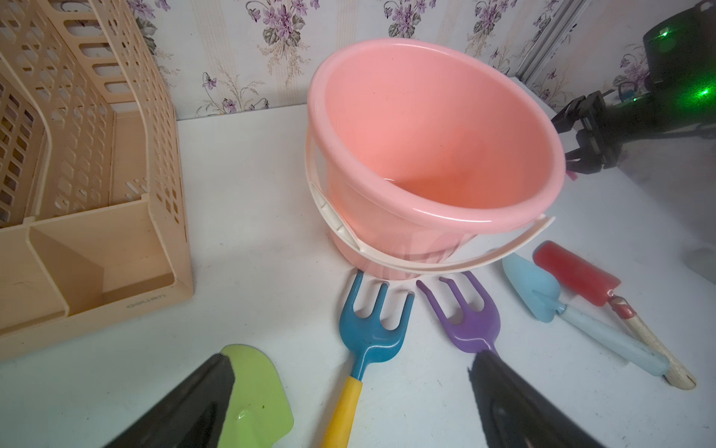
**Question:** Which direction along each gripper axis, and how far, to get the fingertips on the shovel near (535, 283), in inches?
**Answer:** Right: 9.8 in; down: 5.4 in; forward: 8.1 in

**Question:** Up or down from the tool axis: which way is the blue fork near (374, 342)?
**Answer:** Down

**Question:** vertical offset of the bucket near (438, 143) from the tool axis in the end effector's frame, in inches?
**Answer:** Up: 1.0 in

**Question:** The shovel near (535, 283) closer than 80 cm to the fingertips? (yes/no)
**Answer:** Yes

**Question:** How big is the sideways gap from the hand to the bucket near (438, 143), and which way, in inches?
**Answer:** Right: 4.3 in

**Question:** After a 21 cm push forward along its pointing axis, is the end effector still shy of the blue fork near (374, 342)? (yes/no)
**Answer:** No

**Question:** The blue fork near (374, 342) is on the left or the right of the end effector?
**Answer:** Right

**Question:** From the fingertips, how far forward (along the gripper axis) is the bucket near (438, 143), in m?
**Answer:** Approximately 0.267 m

